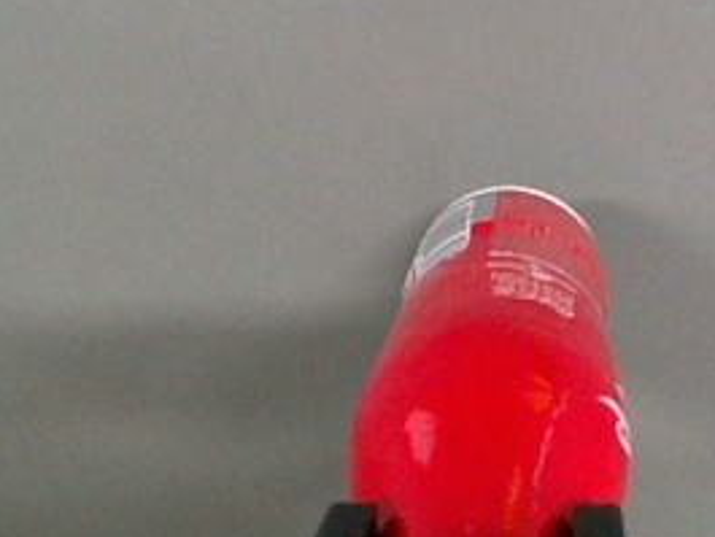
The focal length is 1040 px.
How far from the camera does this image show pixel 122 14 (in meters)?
0.320

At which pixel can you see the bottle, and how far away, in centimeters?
(484, 395), 15.7 centimeters

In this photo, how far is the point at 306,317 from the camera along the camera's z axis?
0.335 m

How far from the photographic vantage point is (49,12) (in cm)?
32.4

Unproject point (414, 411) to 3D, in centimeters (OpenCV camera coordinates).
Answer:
(0.9, 2.2, 16.0)

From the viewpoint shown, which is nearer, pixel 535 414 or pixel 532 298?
pixel 535 414

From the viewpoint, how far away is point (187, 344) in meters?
0.345

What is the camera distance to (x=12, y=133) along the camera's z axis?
1.105 feet

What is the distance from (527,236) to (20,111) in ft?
0.594

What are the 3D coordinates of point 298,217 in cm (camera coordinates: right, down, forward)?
(-1.7, -1.6, 32.7)

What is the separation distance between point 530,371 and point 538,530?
2.9 cm

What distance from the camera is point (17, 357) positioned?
1.169 feet

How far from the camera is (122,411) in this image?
35.5cm

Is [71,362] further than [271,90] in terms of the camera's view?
Yes

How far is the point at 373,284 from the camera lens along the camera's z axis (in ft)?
1.076

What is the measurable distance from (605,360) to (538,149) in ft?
0.458

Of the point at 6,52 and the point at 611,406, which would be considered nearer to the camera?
the point at 611,406

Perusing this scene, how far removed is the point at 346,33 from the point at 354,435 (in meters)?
0.168
